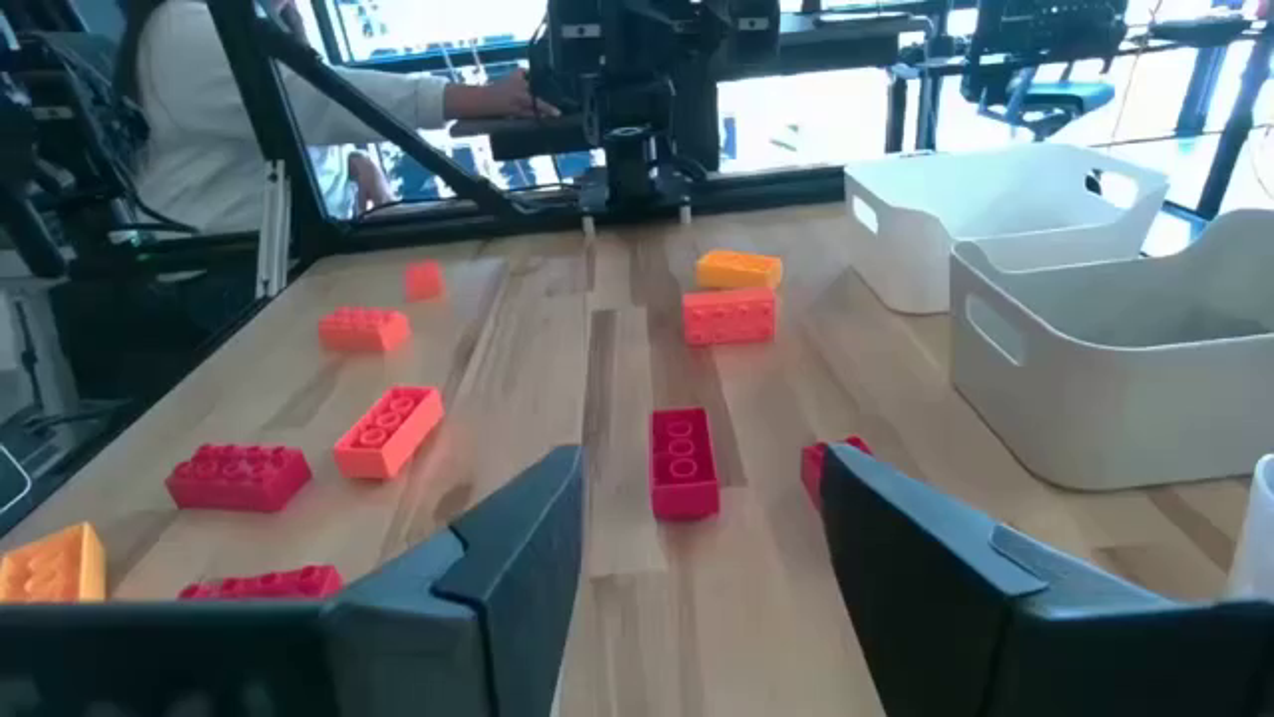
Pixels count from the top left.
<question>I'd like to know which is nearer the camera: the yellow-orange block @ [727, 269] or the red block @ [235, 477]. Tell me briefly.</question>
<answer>The red block, by the look of it.</answer>
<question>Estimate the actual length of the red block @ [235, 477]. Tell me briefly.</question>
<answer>It comes to about 7.2 cm.</answer>
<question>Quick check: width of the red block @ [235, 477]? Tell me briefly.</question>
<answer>Somewhere near 3.5 cm.</answer>
